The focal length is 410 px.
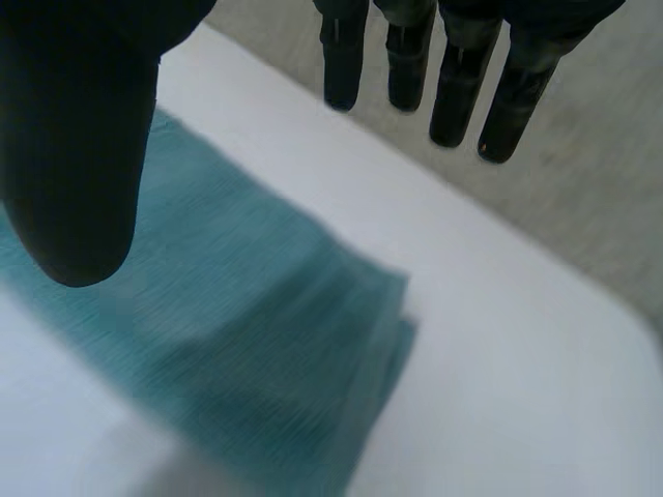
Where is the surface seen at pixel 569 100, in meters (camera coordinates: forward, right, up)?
(0.504, 0.301, 0.180)

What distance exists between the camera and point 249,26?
66.1 centimetres

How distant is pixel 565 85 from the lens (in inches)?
19.69

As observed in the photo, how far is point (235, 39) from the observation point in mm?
678

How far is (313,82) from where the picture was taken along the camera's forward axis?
64.3 centimetres

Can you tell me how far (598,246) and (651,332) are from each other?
139 mm

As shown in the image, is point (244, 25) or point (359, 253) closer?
point (359, 253)

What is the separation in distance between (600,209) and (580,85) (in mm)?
159

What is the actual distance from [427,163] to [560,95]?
18.6 centimetres

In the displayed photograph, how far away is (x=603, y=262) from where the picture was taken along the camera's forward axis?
544mm

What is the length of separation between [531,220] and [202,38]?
1.964 ft

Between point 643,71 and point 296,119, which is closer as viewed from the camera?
point 643,71

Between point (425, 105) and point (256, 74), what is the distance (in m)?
0.285

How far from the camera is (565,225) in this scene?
21.68 inches

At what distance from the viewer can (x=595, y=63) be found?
48.1 cm

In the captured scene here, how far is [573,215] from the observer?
21.36 inches

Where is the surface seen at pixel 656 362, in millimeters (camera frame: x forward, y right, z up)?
(551, 448, -161)

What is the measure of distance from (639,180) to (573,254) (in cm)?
11.9

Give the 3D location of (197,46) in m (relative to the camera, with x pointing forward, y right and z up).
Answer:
(0.658, -0.212, 0.323)

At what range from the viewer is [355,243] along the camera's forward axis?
0.459 m
